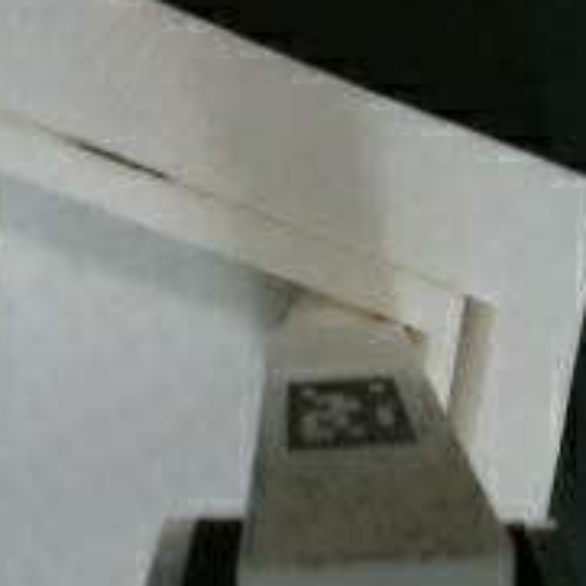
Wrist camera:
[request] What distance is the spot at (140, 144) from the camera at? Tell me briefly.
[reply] It's 0.118 m away.
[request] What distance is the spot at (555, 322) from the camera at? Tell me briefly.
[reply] It's 0.117 m away.
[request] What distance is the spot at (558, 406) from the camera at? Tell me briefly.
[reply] It's 0.120 m away.
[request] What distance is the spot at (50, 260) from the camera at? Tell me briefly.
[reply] It's 0.150 m away.
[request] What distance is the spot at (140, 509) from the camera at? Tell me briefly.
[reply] It's 0.159 m away.
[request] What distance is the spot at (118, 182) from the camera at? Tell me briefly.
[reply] It's 0.119 m away.
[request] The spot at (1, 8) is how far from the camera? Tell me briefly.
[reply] 0.116 m.
